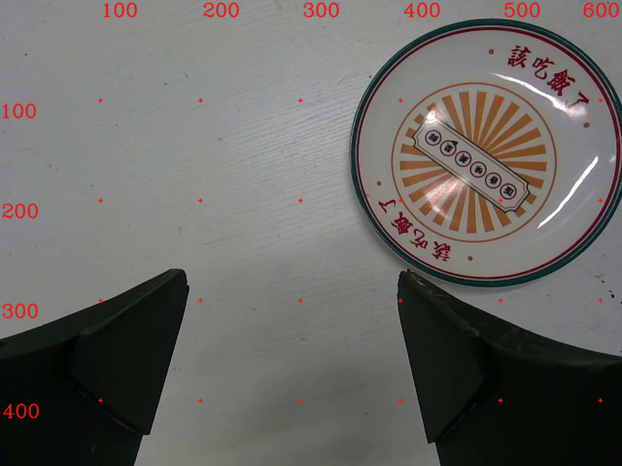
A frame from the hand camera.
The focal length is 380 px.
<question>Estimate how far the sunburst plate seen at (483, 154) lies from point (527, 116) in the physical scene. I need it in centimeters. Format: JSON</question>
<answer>{"answer_cm": 4.0}</answer>
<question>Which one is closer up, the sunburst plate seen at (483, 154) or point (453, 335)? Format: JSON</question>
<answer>{"answer": "point (453, 335)"}</answer>
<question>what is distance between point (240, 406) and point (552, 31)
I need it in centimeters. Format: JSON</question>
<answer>{"answer_cm": 35.2}</answer>
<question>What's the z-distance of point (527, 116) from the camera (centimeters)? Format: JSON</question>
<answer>{"answer_cm": 26.3}</answer>
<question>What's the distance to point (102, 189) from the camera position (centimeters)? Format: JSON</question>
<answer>{"answer_cm": 29.5}</answer>
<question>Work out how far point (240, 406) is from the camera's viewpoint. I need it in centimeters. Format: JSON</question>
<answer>{"answer_cm": 28.3}</answer>
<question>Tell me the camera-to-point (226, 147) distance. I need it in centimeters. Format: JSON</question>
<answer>{"answer_cm": 28.7}</answer>
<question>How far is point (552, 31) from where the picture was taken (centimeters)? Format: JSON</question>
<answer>{"answer_cm": 26.7}</answer>
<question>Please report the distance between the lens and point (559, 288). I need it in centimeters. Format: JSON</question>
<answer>{"answer_cm": 26.4}</answer>
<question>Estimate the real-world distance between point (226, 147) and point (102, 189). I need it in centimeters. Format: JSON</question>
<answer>{"answer_cm": 10.4}</answer>
